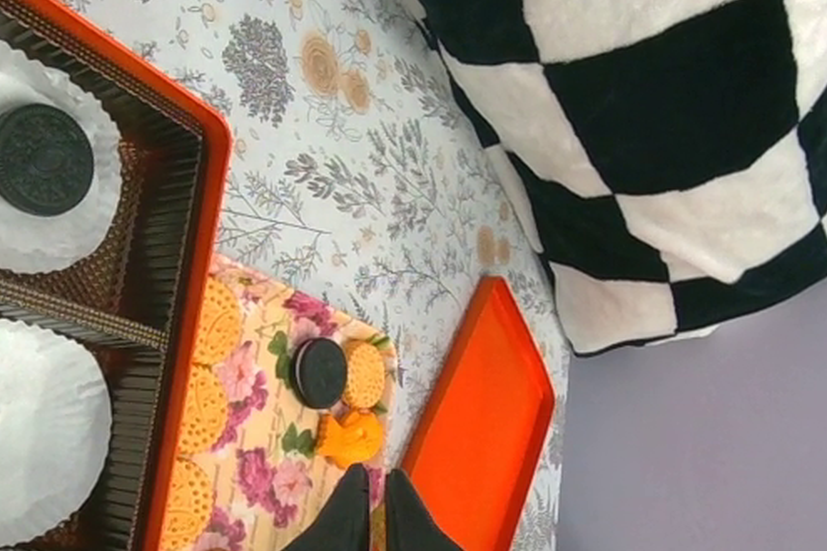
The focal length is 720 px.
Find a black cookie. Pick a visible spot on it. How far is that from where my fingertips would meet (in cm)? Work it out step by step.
Where the fingertips would meet: at (379, 475), depth ≈ 14.9 cm
Black cookie: at (39, 159), depth ≈ 30.3 cm
Forward = object depth - fingertip depth = 30.3 - 14.9 = 15.4 cm
Right of the fingertips ≈ -14.7 cm
Down from the fingertips ≈ -11.5 cm
Straight-line distance = √(forward² + right² + down²) = √(15.4² + (-14.7)² + (-11.5)²) = 24.2 cm
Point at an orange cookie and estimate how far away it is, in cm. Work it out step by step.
Pixel: (363, 393)
Edges: (363, 408), (365, 341)
Size in pixels = √((365 - 363)² + (408 - 341)²) = 67 px
Real size ≈ 4.7 cm
Distance from the camera = focal length · real size / size in pixels = 720 · 4.7 / 67 = 50.5 cm
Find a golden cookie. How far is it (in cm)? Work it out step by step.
Pixel: (206, 401)
Edges: (198, 452), (212, 373)
Size in pixels = √((212 - 198)² + (452 - 373)²) = 80 px
Real size ≈ 4.3 cm
Distance from the camera = focal length · real size / size in pixels = 720 · 4.3 / 80 = 38.7 cm
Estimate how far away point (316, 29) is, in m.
0.474
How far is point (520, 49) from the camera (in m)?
0.488
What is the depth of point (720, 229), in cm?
62.3
